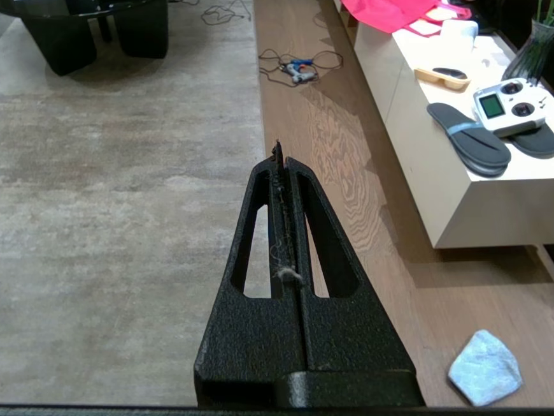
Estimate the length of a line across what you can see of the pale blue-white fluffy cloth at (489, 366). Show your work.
Actual size ≈ 15.9 cm
Endpoints: (462, 391), (508, 350)
Size in the image = √((508 - 462)² + (391 - 350)²) = 62 px
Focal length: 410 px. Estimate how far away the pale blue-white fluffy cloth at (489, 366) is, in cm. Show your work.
Depth = focal length · actual size / size in the image = 410 · 15.9 / 62 = 105.1 cm
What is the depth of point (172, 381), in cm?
107.2
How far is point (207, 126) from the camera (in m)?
1.74
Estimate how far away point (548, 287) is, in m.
1.23
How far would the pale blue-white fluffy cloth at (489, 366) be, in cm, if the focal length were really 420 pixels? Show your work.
Depth = focal length · actual size / size in the image = 420 · 15.9 / 62 = 107.7 cm
